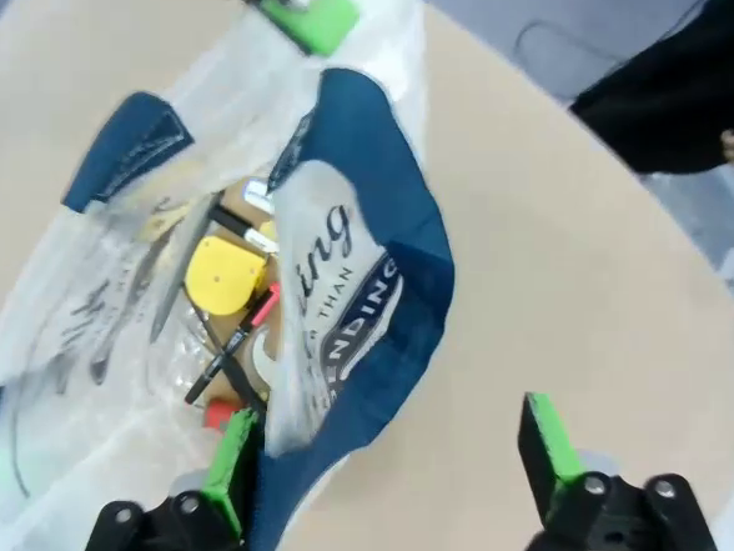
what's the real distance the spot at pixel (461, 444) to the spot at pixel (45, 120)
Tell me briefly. I get 22.0 in.
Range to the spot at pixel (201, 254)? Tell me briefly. It's 13.8 in away.
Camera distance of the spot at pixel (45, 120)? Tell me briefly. I'd estimate 15.2 in.
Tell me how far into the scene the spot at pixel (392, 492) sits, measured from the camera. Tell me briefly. Maybe 16.5 in.
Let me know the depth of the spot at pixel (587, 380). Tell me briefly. Around 16.9 in.
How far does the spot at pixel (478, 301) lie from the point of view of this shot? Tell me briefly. 16.4 in.
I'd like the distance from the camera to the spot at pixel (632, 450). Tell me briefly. Roughly 17.2 in from the viewpoint.
